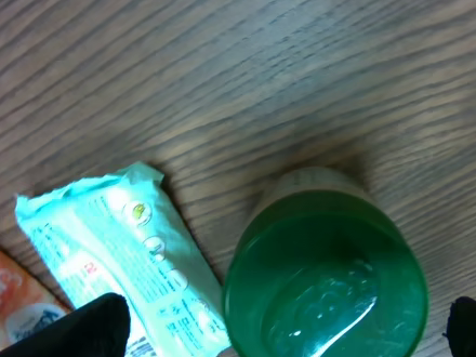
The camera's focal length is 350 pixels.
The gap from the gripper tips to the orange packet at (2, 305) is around 0.170 meters.
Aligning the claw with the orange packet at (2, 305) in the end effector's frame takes 0.147 meters left and 0.058 meters down.
